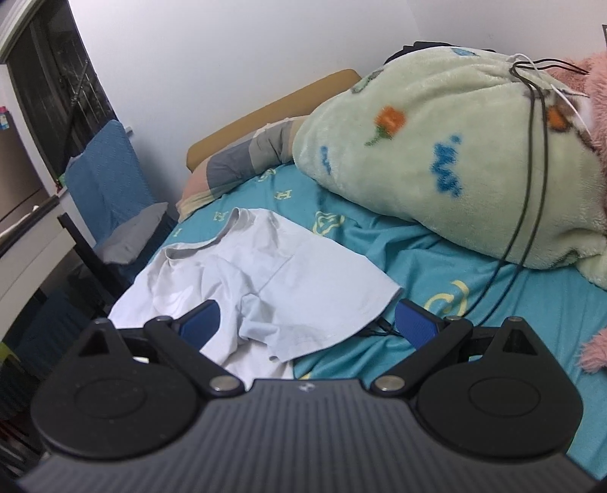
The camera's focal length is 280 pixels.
What's the as-the-crow-flies distance from the spot at pixel column 279, row 198 to the spot at pixel column 453, row 254 in meters? A rough figure will do.
0.46
What's the depth to the spot at pixel column 509, row 83 in meters? A rough figure will do.
0.23
Depth of the spot at pixel column 436, row 214 from the viewer in meters? A rough figure will do.
0.30
